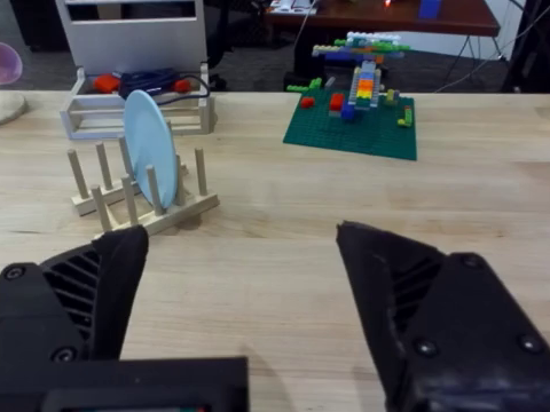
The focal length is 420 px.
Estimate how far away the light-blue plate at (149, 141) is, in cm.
38.8
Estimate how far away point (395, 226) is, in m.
0.411
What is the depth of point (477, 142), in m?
0.521
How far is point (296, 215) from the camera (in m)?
0.425
